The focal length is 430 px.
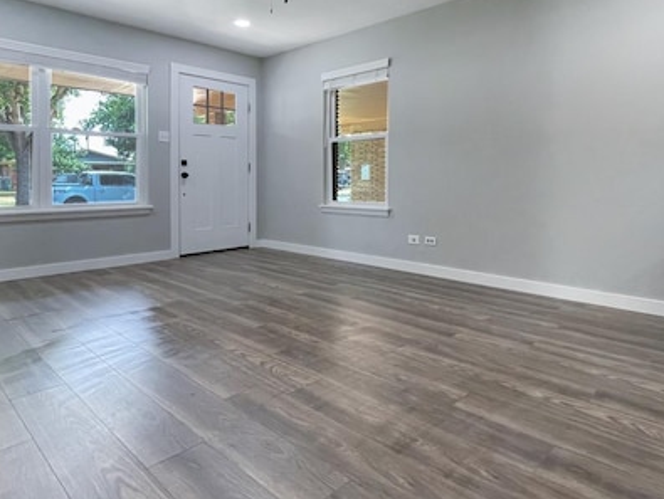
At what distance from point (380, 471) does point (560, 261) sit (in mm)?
2746

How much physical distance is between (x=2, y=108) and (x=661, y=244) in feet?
18.9

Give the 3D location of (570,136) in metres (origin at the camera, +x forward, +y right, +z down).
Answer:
(3.36, 1.94, -0.92)

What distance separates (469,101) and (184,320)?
3.11 meters

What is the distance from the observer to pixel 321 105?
17.3ft

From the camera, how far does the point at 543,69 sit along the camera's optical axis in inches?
135

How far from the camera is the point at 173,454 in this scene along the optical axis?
1.62 m

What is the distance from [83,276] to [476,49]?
4428mm

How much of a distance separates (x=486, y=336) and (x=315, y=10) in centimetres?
350

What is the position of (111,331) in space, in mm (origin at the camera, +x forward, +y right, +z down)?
(2861, -1378, 499)

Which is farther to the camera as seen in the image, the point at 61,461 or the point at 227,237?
the point at 227,237

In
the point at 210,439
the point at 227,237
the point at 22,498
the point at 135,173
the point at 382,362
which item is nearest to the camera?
the point at 22,498

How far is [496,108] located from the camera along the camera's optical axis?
3771 mm

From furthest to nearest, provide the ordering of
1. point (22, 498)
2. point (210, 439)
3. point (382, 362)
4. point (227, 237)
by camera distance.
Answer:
1. point (227, 237)
2. point (382, 362)
3. point (210, 439)
4. point (22, 498)

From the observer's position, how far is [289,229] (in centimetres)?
594

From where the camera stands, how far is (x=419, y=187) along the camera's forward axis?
4444mm

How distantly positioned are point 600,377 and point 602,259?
1.50 metres

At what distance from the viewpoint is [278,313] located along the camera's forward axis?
3238mm

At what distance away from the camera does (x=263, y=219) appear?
628 cm

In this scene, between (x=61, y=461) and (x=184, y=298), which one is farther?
(x=184, y=298)

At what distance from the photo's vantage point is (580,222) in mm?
3395

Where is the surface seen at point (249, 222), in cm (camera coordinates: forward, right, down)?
(619, -115, -41)

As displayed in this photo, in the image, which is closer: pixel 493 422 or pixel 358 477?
pixel 358 477
